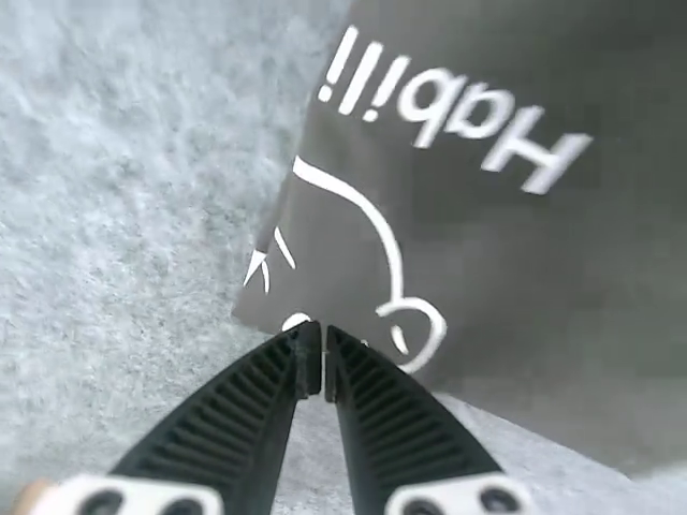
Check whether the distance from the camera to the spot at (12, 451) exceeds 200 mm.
Yes.

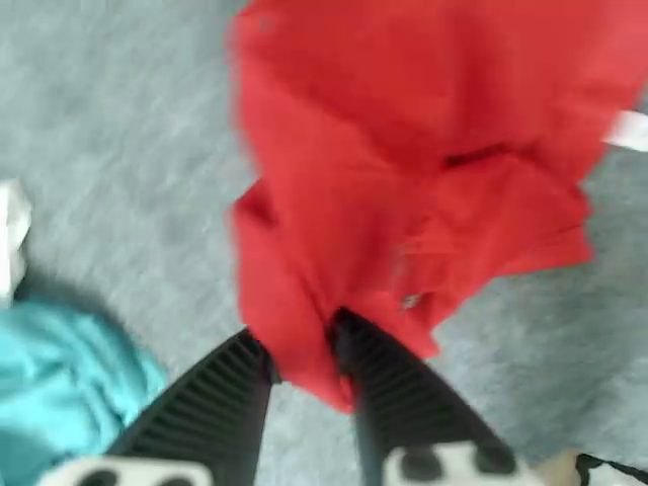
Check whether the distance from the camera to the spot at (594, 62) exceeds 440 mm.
No.

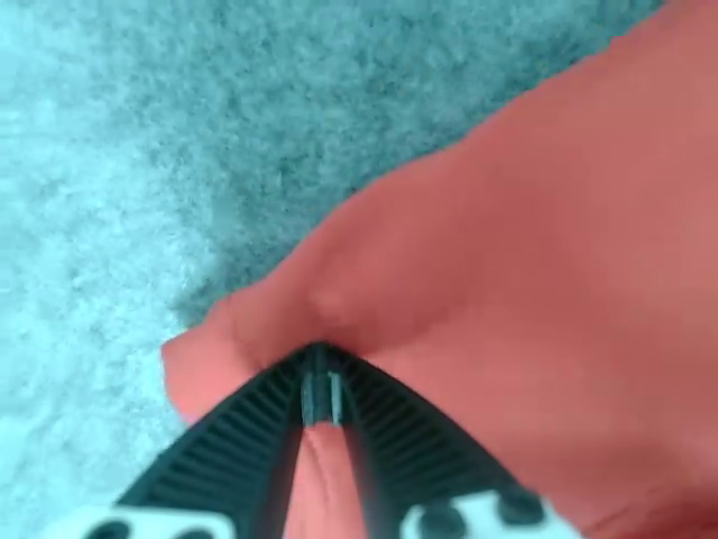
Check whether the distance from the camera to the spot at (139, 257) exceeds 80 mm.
Yes.

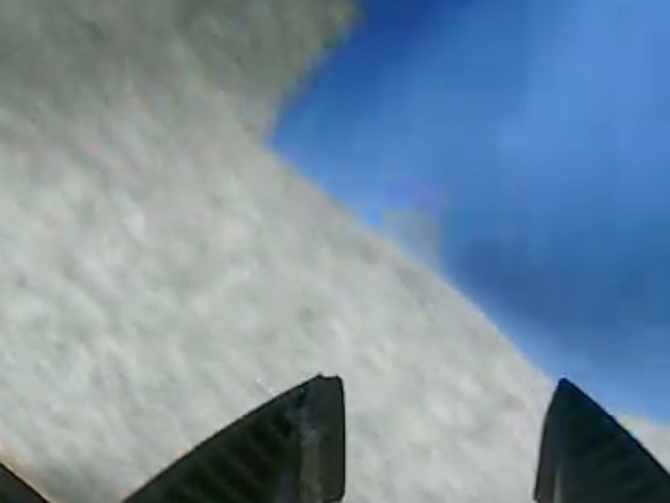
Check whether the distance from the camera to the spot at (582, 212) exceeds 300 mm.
No.

